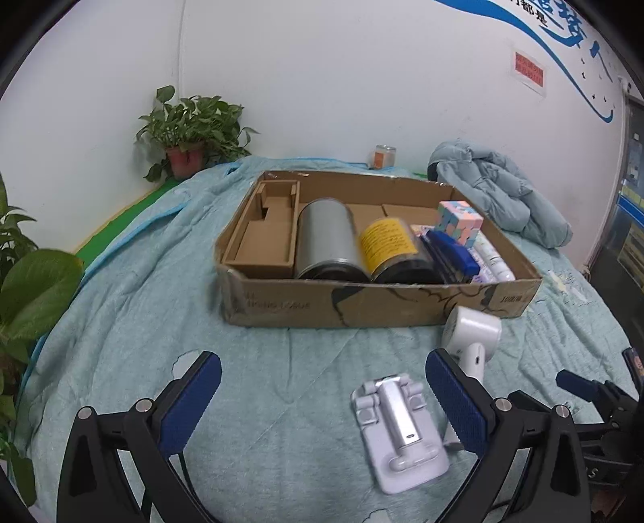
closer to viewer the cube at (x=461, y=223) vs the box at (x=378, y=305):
The box
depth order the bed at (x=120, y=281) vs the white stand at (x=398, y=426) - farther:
The bed
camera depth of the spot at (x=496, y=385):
0.214 m
